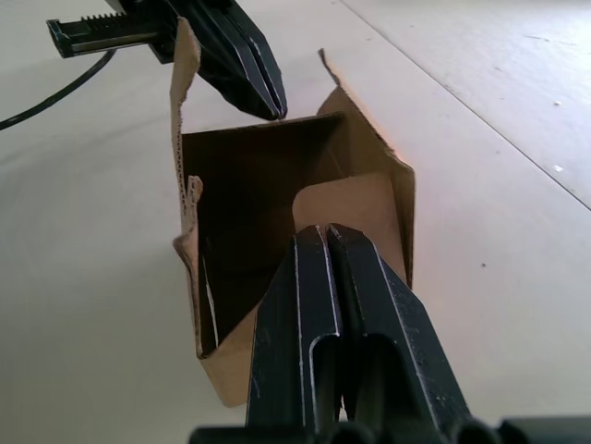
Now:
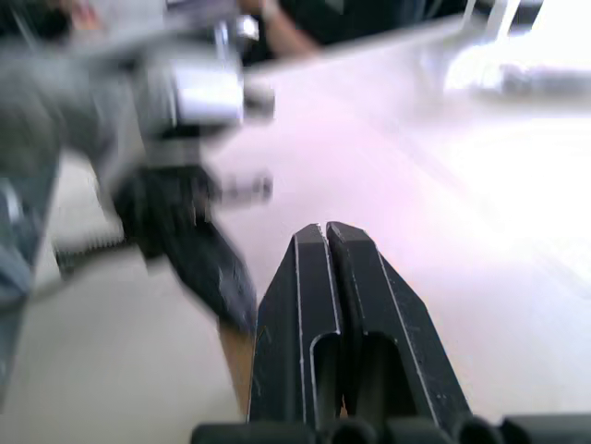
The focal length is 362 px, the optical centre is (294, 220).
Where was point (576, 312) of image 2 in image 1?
[517, 178]
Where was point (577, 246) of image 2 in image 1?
[529, 121]
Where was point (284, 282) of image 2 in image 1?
on the gripper
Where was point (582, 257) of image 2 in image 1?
[532, 131]
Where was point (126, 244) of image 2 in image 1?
moved
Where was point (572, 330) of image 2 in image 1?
[509, 194]
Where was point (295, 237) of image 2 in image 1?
on the gripper
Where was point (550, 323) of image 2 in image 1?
[490, 188]
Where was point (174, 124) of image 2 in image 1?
out of view
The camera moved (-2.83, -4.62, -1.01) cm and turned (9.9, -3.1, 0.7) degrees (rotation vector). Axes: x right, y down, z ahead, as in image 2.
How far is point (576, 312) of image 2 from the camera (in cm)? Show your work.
In image 1: (517, 178)
Lens distortion: too large to triangulate
Depth ≈ 21.7 cm
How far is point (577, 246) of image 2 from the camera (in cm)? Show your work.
In image 1: (529, 121)
Lens distortion: small
With the camera's turn undone = (529, 121) rotated by (-9.9, 3.1, -0.7) degrees = (549, 180)
Shift in y = 180 - 246 = -66 px
Pixels from centre = 180 - 220 = -40 px
Depth = (focal length * move down - pixels from centre * move ahead) / shift = (362 * (-4.62) - (-40) * (-1.01)) / (-66) = (-1672.44 - 40.4) / (-66) = -1712.84 / (-66) = 26.0 cm
